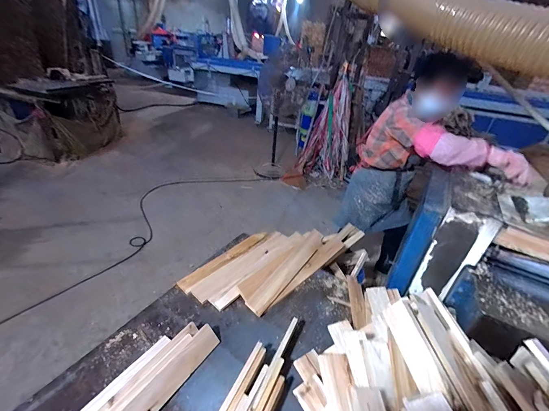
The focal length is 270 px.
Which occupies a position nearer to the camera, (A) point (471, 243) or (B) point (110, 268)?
(A) point (471, 243)

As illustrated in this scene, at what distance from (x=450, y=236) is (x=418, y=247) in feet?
0.351

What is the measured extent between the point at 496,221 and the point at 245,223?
6.164 feet

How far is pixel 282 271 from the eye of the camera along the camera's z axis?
1.030 metres

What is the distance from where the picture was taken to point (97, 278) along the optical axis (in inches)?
68.47

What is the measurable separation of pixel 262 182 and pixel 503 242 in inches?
90.58

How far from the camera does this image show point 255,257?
1.121 m

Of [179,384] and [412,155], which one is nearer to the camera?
[179,384]

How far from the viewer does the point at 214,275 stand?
1029mm

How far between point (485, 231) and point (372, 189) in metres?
0.701

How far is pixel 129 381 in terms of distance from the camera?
2.187ft

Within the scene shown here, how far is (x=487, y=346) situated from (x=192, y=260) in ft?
5.524

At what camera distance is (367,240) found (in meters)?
2.076

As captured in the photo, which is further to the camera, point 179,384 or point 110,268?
point 110,268

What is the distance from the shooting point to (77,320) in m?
1.531

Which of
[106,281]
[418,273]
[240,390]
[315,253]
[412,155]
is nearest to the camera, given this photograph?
[240,390]

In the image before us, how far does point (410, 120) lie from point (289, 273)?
791 mm

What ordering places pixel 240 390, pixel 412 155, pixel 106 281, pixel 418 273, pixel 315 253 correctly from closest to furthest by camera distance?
pixel 240 390 < pixel 418 273 < pixel 315 253 < pixel 412 155 < pixel 106 281

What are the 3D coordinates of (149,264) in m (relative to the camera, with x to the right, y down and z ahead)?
(-0.870, 0.413, 1.900)

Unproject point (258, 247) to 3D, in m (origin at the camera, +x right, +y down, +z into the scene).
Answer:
(-0.067, 0.183, 1.170)

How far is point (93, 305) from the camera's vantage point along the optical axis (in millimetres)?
1618

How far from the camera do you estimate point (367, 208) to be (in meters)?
1.499

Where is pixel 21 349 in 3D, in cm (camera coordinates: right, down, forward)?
(-128.7, 73.1, 138.3)
